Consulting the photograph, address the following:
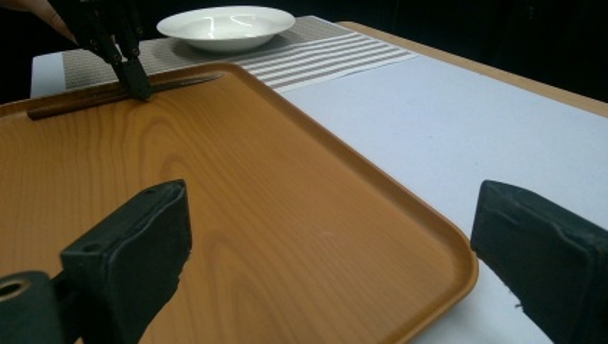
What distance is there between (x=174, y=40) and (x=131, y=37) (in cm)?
21.2

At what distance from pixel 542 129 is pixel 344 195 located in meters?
0.231

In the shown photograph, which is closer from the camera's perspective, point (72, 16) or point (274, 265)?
point (274, 265)

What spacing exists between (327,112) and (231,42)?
20.4 cm

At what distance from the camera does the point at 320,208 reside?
21.6cm

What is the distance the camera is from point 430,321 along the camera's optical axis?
143 millimetres

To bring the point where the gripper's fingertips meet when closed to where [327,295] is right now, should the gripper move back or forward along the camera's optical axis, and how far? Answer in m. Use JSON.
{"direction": "forward", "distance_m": 0.053}

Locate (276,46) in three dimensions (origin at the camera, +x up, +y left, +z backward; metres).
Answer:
(0.197, 0.043, -0.489)

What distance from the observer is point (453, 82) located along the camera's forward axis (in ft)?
1.300

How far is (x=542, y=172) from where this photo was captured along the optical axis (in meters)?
0.255

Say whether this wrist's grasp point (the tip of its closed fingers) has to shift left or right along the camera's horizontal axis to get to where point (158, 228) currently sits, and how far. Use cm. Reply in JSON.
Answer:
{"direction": "left", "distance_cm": 4.1}

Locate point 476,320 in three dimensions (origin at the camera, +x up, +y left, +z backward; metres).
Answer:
(-0.077, -0.090, -0.161)

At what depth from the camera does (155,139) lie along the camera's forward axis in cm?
28.1

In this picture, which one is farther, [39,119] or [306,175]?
[39,119]

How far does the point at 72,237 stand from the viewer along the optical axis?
195mm

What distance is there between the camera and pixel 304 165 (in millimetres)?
253

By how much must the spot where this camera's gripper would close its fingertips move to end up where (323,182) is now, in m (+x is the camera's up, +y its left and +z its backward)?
(-0.002, -0.006, -0.124)

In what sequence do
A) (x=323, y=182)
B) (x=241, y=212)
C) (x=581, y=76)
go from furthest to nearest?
(x=581, y=76) > (x=323, y=182) > (x=241, y=212)

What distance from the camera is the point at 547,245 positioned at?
68 millimetres

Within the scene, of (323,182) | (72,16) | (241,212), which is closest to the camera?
(241,212)

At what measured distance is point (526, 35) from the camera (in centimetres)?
93.4

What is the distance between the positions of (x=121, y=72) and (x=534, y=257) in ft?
1.201

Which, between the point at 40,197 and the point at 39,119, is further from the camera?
the point at 39,119

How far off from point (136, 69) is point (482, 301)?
0.360m

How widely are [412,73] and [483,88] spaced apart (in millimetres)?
89

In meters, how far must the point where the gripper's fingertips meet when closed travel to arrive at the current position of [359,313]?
0.082

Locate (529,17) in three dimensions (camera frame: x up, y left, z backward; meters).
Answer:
(0.453, -0.666, -0.910)
